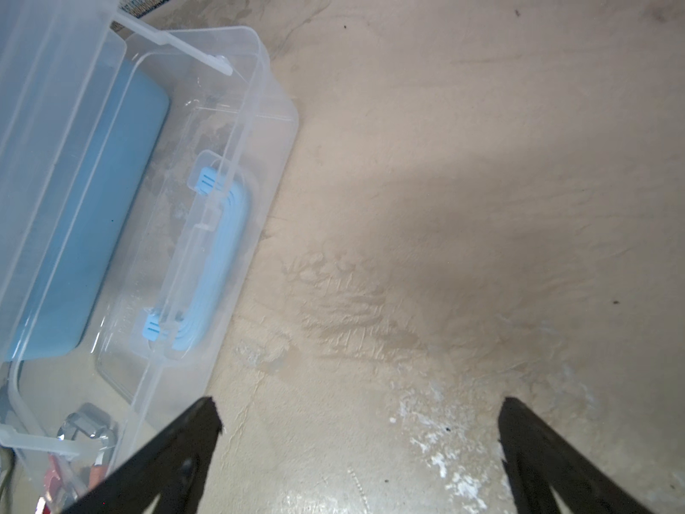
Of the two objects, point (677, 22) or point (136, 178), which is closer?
point (677, 22)

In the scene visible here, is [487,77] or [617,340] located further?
[487,77]

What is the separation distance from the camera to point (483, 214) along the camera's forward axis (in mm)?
150

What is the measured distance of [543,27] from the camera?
15.3 centimetres

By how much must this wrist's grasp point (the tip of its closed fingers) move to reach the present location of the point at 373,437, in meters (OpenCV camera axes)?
(0.013, 0.041, 0.061)

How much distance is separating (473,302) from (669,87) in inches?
5.06

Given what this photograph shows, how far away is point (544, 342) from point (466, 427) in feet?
0.174

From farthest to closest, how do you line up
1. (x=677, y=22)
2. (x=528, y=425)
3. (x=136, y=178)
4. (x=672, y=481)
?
1. (x=136, y=178)
2. (x=677, y=22)
3. (x=672, y=481)
4. (x=528, y=425)

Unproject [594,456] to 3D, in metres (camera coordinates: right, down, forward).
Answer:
(0.105, 0.078, 0.116)

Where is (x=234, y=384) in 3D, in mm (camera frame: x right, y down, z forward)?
(-72, 80, 201)

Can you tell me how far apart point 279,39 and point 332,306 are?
0.699 feet

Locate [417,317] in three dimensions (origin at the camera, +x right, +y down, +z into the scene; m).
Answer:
(0.041, 0.031, 0.156)

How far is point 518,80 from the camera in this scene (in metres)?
0.154

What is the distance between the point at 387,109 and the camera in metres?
0.187

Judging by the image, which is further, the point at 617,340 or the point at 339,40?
the point at 339,40

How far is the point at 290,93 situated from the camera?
226 millimetres

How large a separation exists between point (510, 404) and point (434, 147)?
0.131 meters

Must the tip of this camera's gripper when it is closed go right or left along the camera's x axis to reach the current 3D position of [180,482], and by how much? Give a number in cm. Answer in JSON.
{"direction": "left", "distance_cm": 4.9}

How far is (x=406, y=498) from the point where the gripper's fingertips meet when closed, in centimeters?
8.5

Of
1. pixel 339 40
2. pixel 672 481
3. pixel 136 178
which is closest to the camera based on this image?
pixel 672 481

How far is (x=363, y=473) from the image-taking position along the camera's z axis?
155 mm

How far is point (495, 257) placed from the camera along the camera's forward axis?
144 mm

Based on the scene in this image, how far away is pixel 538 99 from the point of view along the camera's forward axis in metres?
0.148

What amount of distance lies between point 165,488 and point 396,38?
9.50 inches

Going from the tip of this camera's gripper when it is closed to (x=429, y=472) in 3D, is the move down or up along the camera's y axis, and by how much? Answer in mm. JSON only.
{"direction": "down", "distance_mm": 50}

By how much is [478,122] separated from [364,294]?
0.113 meters

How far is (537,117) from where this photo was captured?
5.77 inches
